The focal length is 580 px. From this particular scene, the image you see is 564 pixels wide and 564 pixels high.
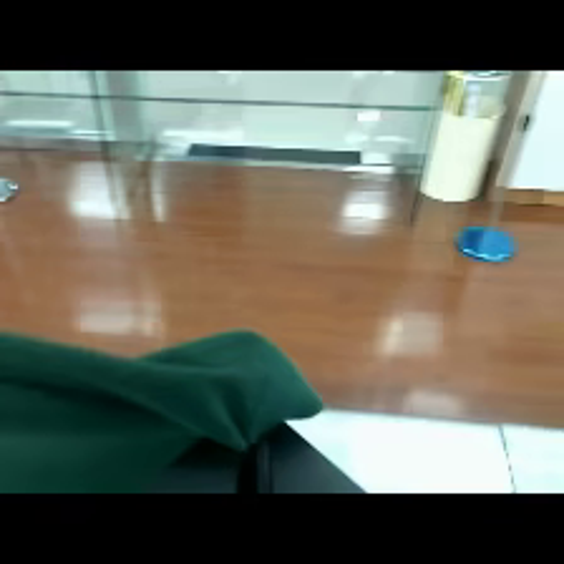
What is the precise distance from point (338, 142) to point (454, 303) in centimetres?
54.7

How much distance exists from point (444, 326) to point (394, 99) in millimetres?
574

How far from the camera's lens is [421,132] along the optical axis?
3.994 ft

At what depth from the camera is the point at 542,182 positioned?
1.092 metres

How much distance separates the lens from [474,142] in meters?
1.043

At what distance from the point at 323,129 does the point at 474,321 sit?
0.606m

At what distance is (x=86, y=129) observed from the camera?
1356 millimetres

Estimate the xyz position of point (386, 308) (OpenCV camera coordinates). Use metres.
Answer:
(0.215, -0.007, 0.877)

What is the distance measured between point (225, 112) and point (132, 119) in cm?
22.0

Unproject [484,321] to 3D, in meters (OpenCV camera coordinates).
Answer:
(0.352, 0.011, 0.848)

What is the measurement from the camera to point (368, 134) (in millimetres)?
1247

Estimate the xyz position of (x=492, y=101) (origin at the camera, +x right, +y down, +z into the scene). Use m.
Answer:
(0.423, -0.362, 0.990)

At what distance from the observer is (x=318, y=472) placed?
0.478 ft

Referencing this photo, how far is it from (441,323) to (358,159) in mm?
561

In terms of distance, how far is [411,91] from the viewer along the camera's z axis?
1.174 m

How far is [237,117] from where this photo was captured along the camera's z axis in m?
1.275

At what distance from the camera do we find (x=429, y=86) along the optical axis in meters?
1.160
